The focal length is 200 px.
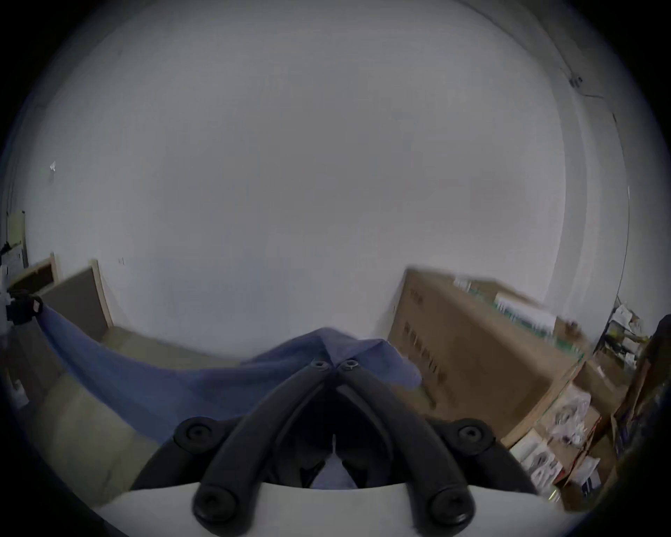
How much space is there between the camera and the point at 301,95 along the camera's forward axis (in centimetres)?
46.8

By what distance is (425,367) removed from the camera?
0.50 meters

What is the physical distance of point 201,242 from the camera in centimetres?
57.3

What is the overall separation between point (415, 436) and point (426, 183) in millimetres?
713

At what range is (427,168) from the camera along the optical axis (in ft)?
1.90

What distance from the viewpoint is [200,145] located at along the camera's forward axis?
1.555ft

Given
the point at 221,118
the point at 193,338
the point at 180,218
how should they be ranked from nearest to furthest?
the point at 221,118, the point at 180,218, the point at 193,338

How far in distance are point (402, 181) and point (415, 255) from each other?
26.3 centimetres

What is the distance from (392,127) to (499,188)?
1.749 ft

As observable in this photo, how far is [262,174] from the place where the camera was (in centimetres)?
53.8

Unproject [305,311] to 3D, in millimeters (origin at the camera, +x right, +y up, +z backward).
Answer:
(-107, -151, -695)

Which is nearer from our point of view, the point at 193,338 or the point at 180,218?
the point at 180,218

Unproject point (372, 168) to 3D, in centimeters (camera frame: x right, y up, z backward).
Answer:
(11.4, 31.6, -56.8)

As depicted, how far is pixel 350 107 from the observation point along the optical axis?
19.55 inches

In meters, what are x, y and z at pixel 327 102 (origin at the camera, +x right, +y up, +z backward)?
(-0.026, 0.529, -0.485)

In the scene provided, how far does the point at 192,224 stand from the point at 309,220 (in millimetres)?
407

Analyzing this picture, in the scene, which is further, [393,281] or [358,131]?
[393,281]

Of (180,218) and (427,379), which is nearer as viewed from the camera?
(427,379)

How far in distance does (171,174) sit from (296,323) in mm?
718

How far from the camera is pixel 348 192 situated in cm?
58.5

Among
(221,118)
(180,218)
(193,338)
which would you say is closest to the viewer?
(221,118)

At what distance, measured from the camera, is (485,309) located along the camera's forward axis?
1.354ft

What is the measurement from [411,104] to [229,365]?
3.996 feet
